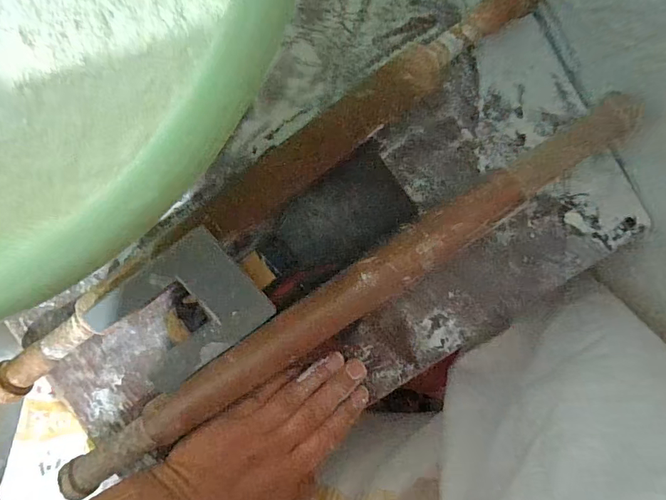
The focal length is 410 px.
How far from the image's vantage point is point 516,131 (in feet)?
1.027

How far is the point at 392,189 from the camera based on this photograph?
1.010 ft

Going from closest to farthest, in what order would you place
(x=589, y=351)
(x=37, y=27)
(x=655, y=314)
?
(x=37, y=27), (x=589, y=351), (x=655, y=314)

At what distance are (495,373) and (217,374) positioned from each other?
234 mm

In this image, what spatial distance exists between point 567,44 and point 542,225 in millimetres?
130

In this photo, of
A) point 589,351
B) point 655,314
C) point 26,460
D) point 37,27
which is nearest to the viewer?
point 37,27

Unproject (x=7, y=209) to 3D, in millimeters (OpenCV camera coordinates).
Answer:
(-202, -25, 251)

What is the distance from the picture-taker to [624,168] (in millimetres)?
318

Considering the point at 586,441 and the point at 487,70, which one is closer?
the point at 586,441

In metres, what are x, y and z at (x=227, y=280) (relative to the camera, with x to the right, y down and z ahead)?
(-0.073, 0.021, 0.283)

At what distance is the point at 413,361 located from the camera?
12.71 inches

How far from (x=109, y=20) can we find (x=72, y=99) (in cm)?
5.0

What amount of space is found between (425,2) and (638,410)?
294 millimetres

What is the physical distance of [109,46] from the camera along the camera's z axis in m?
0.238

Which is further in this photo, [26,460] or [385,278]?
[26,460]

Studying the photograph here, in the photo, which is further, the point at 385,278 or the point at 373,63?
the point at 373,63

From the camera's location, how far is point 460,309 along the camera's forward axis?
321mm

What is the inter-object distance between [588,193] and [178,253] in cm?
30.4

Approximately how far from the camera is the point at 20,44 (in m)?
0.221

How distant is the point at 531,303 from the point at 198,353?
0.833 feet

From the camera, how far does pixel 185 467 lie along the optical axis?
0.295 m

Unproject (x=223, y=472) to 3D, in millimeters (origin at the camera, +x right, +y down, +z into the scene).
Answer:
(-77, 156, 286)

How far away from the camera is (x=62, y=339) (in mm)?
283
